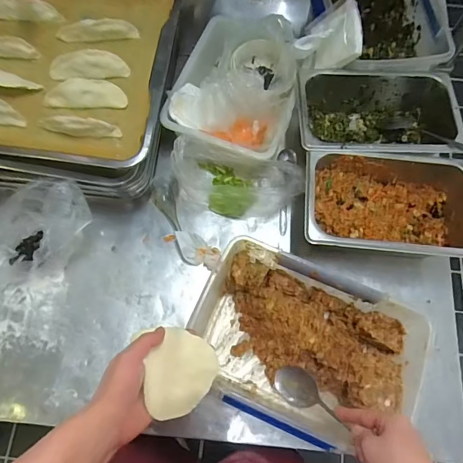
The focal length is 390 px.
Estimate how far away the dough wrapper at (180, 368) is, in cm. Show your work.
Edge pixels: (170, 326), (170, 420)
True span ≈ 11.1 cm
Span in pixels = 420 − 326 = 94 px
Distance from the camera = focal length × true span ÷ span in pixels = 390 × 11.1 ÷ 94 = 46.1 cm
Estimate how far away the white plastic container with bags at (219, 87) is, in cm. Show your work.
Edge pixels: (269, 15), (269, 158)
True span ≈ 24.8 cm
Span in pixels = 158 − 15 = 143 px
Distance from the camera = focal length × true span ÷ span in pixels = 390 × 24.8 ÷ 143 = 67.6 cm
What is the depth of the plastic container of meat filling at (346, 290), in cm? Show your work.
Edge pixels: (200, 294), (417, 400)
True span ≈ 34.4 cm
Span in pixels = √((417 − 200)² + (400 − 294)²) = 242 px
Distance from the camera = focal length × true span ÷ span in pixels = 390 × 34.4 ÷ 242 = 55.4 cm
